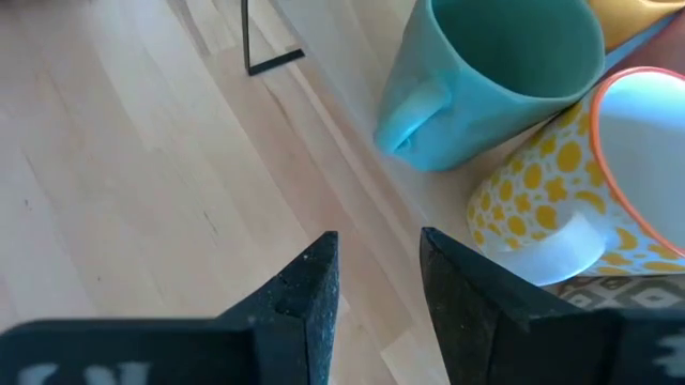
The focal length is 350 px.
Who's farther from the camera here, the yellow-dotted mug near column 535, row 203 or the spot at column 267, row 51?
spot at column 267, row 51
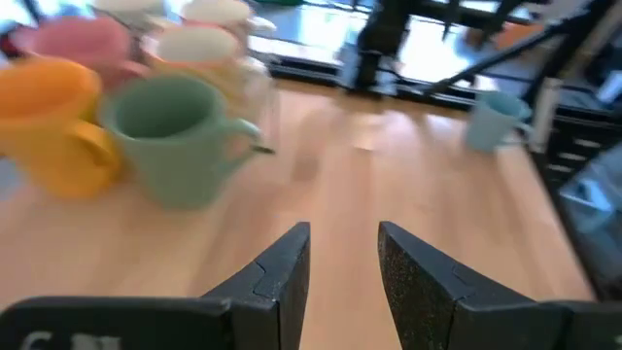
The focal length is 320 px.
Who's farther from the camera here, the spot at column 159, row 282 or the spot at column 593, row 255?
spot at column 593, row 255
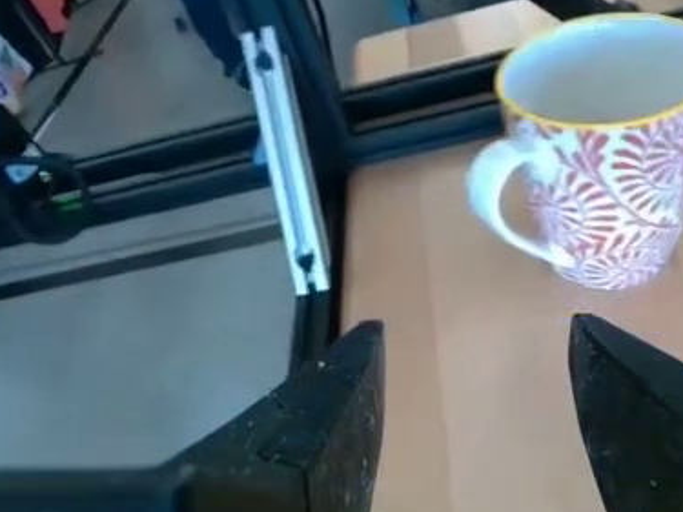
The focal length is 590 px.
Who's farther from the camera here, the spot at column 283, row 288 or the patterned mug near column 609, row 153?
spot at column 283, row 288
